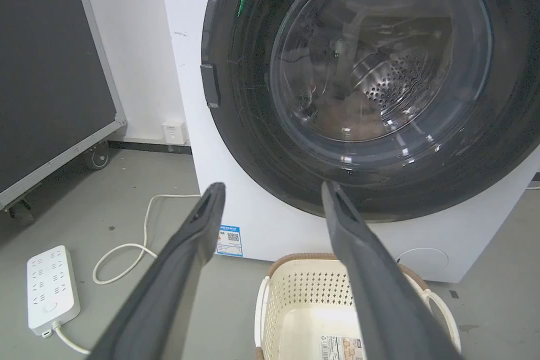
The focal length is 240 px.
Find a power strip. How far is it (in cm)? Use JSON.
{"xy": [52, 293], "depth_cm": 55.6}
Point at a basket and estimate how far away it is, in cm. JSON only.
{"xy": [305, 320], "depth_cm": 52.8}
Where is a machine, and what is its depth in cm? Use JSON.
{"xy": [403, 99], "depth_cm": 39.7}
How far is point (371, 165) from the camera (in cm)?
43.1
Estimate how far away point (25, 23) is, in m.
0.66
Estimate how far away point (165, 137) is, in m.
1.12
